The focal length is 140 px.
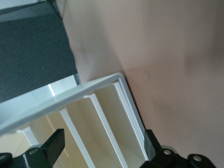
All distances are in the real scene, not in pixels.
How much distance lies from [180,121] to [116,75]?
162 mm

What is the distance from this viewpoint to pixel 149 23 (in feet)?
0.667

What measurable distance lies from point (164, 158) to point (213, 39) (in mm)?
132

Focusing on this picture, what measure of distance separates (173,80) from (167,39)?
0.205 feet

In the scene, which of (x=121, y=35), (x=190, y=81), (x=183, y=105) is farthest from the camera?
(x=121, y=35)

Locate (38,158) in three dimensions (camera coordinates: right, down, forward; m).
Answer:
(-0.054, 0.053, 0.097)

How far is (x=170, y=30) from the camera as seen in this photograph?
18.0 cm

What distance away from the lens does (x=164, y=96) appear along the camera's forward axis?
0.242 metres

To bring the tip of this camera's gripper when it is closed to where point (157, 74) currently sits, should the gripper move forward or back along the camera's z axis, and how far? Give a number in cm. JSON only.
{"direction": "forward", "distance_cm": 7.0}

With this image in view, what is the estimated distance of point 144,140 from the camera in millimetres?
148

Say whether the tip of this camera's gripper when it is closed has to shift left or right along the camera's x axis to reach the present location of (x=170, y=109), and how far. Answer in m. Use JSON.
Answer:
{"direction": "right", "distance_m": 0.114}

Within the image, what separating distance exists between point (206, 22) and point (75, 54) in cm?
58.0

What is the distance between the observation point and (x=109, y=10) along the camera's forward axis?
273 millimetres

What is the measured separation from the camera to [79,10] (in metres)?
0.396

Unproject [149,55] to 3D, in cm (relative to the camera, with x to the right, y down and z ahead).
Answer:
(6.3, -5.2, 23.2)

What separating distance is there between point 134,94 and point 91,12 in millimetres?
232

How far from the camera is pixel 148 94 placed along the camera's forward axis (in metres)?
0.282

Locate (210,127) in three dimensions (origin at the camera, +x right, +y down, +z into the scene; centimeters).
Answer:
(13.6, 5.8, 18.8)

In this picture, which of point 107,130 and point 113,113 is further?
point 113,113

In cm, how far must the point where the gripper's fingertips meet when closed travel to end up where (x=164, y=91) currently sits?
13.4

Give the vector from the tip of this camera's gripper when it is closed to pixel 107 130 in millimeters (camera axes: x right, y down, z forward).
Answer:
(-3, 40, 143)

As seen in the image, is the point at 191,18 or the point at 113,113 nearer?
the point at 191,18

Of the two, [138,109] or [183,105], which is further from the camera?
[138,109]

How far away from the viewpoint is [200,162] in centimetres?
9.1

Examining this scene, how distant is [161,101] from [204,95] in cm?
8.5

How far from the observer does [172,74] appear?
0.207 m

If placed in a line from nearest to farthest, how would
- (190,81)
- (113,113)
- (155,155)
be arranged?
1. (155,155)
2. (190,81)
3. (113,113)
